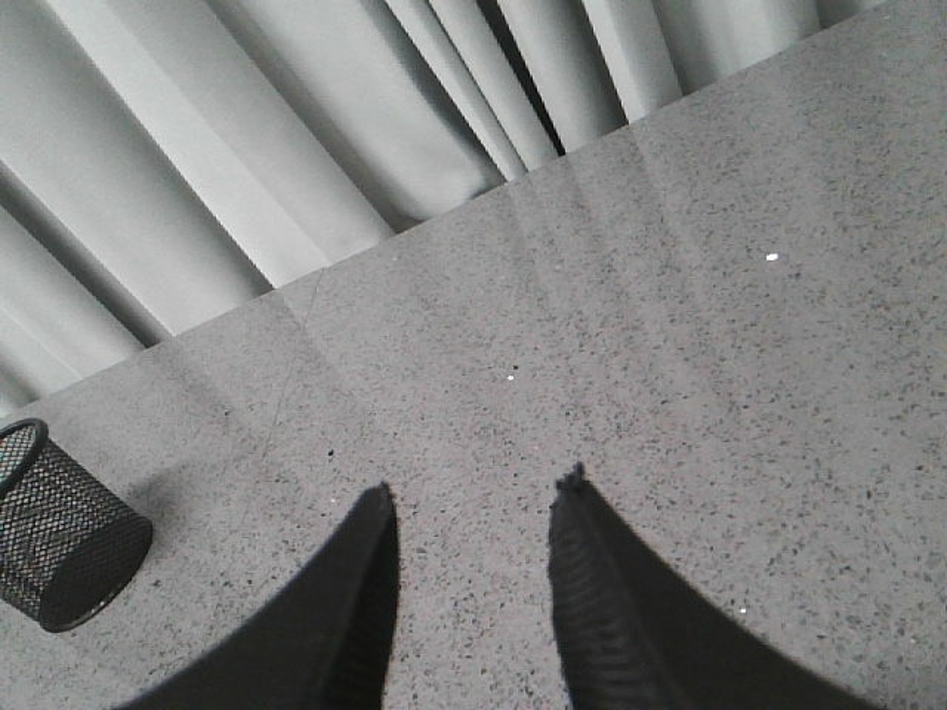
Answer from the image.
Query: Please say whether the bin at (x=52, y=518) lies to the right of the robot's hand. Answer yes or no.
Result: no
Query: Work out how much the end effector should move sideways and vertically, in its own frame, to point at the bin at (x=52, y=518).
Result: left: 24.4 cm; down: 17.5 cm
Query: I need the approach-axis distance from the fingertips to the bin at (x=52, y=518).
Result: approx. 26.5 cm
